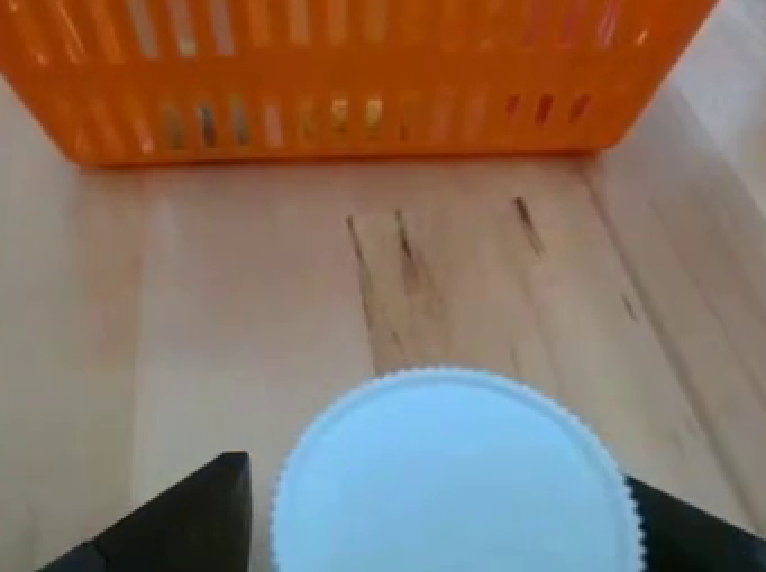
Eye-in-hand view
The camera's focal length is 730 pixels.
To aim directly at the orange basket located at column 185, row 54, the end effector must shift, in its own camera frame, up.
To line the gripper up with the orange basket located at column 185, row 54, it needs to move 39 mm to the left.
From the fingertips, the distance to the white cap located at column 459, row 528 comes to 59 mm.
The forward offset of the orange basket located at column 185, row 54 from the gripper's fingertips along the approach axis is 51 mm.
